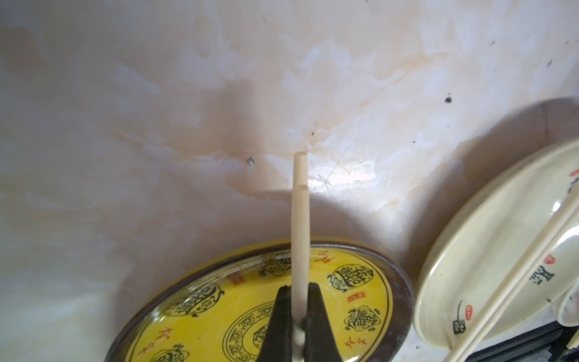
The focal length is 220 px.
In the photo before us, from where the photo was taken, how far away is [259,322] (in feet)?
0.374

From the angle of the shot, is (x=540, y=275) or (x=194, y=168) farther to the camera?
(x=540, y=275)

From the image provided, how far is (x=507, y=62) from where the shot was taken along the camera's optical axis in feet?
0.288

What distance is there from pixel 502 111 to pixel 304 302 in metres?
0.120

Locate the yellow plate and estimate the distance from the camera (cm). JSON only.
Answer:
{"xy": [217, 309], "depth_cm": 10.2}

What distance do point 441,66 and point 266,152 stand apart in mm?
75

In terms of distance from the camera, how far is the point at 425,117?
0.296ft

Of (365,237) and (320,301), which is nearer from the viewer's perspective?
(320,301)

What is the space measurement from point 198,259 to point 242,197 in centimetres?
3.4

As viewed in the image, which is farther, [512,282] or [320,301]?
[512,282]

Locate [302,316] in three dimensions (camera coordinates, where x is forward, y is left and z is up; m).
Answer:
(0.076, -0.005, -0.044)

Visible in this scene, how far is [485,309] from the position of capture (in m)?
0.132

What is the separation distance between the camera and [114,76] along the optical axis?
0.062 m

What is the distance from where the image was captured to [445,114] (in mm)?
92

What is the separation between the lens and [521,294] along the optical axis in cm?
16.4

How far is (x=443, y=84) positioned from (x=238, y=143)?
8.5 centimetres

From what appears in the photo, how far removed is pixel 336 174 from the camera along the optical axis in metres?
0.093

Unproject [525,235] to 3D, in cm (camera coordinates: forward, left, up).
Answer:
(14.2, -16.0, -3.5)
